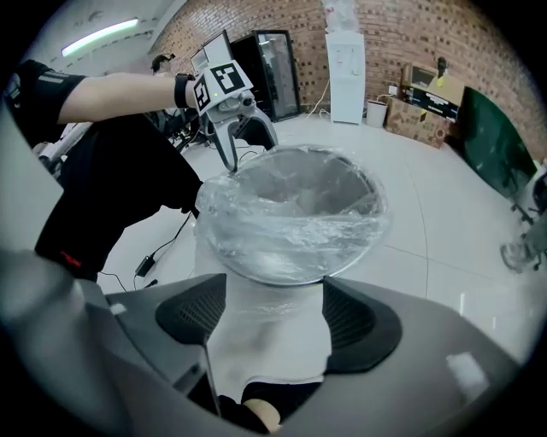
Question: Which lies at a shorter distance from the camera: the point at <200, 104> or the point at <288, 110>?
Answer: the point at <200, 104>

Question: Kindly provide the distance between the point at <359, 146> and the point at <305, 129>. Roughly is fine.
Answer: around 536 millimetres

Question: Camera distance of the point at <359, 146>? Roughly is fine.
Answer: around 734 millimetres

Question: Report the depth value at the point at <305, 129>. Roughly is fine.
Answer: around 1047 millimetres

